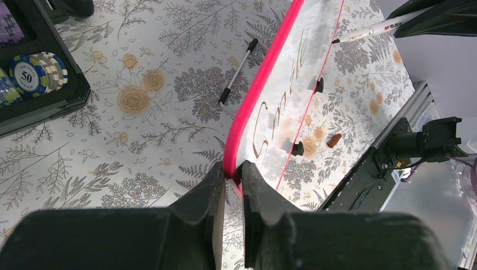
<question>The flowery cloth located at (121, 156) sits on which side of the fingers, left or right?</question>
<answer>left</answer>
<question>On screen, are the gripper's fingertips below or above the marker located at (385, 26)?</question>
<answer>below</answer>
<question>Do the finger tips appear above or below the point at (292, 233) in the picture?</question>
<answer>above</answer>
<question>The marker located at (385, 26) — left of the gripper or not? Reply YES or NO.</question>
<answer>NO</answer>
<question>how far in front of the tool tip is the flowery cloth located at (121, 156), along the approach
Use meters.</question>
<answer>0.099</answer>
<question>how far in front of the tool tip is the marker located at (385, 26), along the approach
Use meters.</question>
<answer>0.130</answer>
